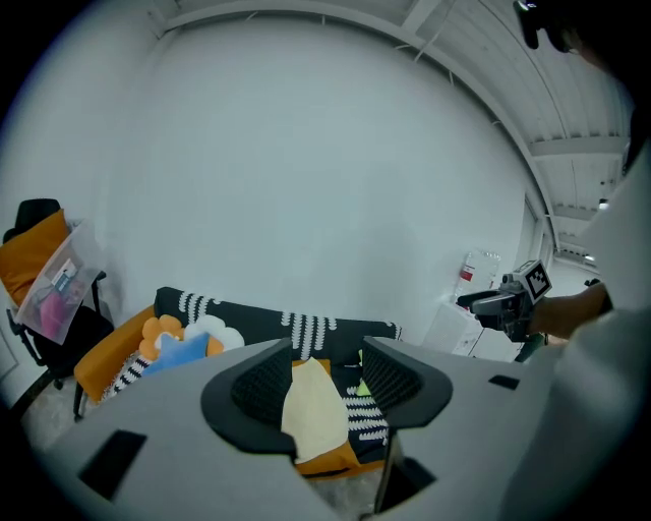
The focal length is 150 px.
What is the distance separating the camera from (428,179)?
2.676 feet

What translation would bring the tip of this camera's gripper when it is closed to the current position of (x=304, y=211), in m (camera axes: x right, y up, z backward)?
(-0.111, 0.304, -0.642)

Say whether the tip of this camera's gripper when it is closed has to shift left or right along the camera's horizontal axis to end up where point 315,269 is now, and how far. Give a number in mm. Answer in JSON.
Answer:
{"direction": "left", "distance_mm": 57}

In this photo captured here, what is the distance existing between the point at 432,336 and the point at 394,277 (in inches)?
27.11

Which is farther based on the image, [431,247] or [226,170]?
[431,247]

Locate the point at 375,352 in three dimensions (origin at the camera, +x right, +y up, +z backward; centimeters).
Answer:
(3.1, -5.6, -8.2)

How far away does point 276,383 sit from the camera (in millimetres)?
84

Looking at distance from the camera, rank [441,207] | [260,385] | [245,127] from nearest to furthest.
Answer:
[260,385] → [245,127] → [441,207]

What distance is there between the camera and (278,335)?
2.526 ft

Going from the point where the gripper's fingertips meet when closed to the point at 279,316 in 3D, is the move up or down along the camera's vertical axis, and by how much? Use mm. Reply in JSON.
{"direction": "down", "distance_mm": 260}

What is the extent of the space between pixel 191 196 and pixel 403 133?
4.224 ft

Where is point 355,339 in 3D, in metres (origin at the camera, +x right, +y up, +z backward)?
(0.181, -0.470, -0.849)

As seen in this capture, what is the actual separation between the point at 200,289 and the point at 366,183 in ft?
3.64

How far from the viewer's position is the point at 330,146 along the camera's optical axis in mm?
702

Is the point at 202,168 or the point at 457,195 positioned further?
the point at 457,195

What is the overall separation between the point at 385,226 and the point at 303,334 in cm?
76.1

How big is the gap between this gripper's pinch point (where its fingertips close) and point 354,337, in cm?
86.0

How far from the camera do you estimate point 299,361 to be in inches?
30.30

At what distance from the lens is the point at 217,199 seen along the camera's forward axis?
66.8 cm

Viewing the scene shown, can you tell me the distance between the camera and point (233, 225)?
70.9 centimetres

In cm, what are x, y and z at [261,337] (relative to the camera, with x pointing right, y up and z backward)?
(-34.2, -41.6, -74.9)

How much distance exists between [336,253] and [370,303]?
391 millimetres

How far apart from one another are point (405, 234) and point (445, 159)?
671 millimetres

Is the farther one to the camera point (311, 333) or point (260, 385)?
point (311, 333)

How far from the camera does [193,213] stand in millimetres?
655

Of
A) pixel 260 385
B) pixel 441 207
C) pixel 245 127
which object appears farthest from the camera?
pixel 441 207

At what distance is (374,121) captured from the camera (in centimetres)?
70.1
